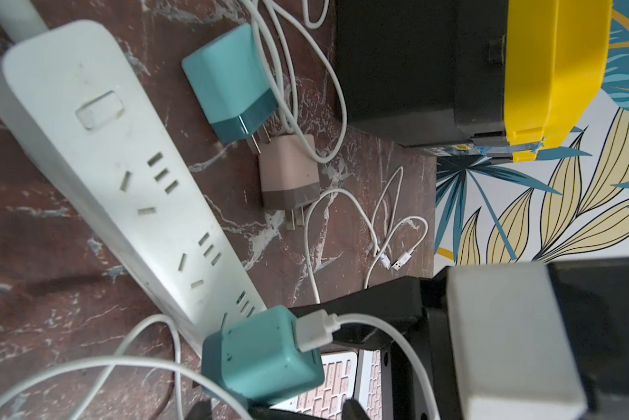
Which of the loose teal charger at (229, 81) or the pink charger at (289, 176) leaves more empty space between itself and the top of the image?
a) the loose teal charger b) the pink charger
b)
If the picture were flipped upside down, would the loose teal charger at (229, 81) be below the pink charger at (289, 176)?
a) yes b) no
a)
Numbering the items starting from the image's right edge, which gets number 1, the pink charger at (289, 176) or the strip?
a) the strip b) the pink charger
b)
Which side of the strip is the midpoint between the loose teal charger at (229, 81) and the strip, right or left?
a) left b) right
b)
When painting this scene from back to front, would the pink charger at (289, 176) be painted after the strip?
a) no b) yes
a)
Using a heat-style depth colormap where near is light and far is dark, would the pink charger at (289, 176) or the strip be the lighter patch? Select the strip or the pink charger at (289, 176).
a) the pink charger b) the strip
b)
